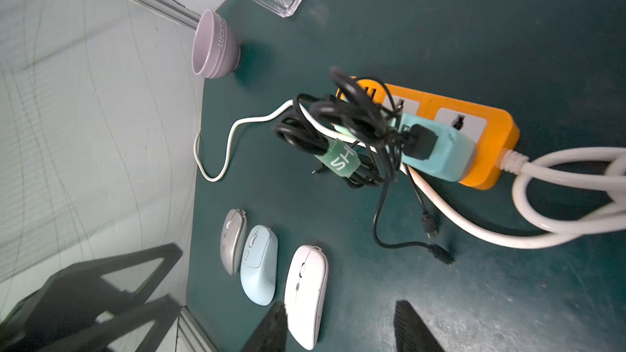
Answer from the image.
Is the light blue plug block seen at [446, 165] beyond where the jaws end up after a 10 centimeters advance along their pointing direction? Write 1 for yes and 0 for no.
0
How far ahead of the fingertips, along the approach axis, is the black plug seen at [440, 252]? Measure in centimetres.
roughly 8.2 centimeters
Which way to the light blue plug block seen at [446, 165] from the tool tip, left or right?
right
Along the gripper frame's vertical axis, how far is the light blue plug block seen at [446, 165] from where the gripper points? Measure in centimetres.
4.1 centimeters up
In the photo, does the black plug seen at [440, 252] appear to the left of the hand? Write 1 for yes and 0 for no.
0
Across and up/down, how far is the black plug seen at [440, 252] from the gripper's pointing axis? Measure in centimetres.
8.3 centimeters right, then 4.2 centimeters down
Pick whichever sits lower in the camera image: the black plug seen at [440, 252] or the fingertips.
the fingertips
